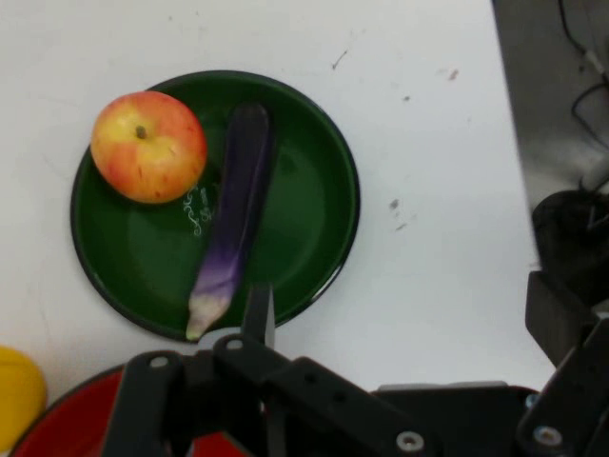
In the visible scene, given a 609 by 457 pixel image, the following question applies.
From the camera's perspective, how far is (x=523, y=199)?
18.36 inches

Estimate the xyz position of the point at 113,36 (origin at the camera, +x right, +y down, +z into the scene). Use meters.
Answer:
(-0.174, -0.174, 0.528)

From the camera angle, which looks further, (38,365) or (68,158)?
(68,158)

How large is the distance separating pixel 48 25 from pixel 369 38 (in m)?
0.295

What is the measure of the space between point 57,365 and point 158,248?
114 mm

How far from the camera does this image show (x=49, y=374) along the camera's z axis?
1.425ft

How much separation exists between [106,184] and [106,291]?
0.301 feet

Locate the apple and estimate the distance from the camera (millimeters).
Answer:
(147, 145), 412 millimeters

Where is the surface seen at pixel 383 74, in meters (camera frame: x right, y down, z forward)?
(0.069, -0.134, 0.507)

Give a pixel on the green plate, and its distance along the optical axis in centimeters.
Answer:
(309, 204), 46.0 centimeters

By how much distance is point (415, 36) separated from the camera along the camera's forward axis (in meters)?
0.518

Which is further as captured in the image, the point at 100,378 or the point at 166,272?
the point at 166,272

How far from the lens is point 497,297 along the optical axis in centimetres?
44.1

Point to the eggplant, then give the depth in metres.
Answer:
(233,229), 0.425 metres

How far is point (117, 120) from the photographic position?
414 millimetres

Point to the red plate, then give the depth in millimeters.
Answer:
(57, 433), 389 millimeters

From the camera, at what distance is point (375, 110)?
49.6cm

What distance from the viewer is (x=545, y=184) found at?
1.065m

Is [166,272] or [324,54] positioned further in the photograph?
[324,54]

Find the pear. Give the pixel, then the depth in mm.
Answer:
(14, 394), 386 mm

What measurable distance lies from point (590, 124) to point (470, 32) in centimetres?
70.7

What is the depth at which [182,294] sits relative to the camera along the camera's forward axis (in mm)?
442
